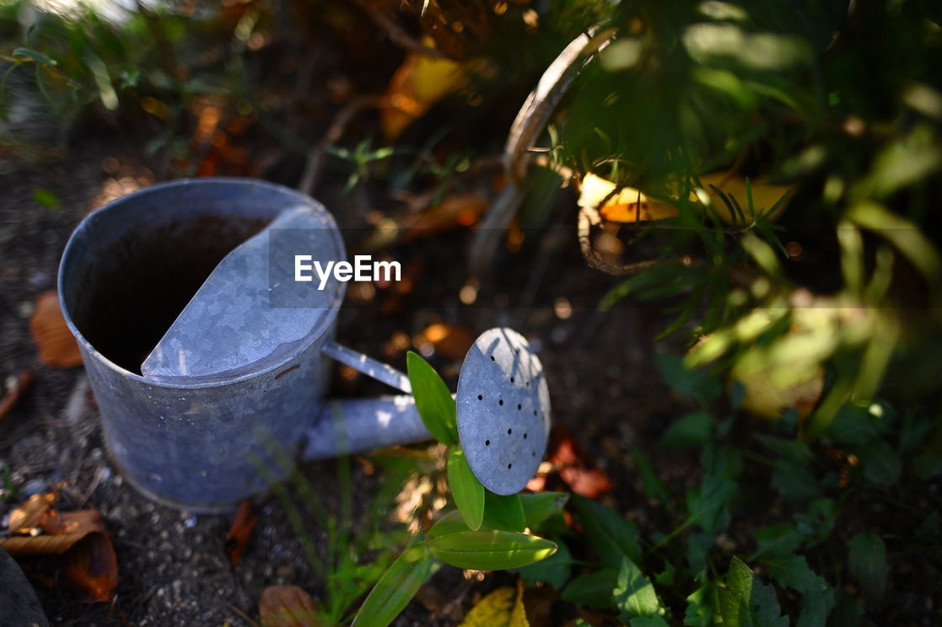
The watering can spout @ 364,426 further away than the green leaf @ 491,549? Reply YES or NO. YES.
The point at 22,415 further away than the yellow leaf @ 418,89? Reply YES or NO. NO.
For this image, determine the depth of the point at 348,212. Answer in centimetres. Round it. ~46 cm.
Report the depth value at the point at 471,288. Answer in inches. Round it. ~18 in.
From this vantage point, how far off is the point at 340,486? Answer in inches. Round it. ~15 in.
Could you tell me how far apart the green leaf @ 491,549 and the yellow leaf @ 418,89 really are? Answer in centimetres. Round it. ~25 cm.
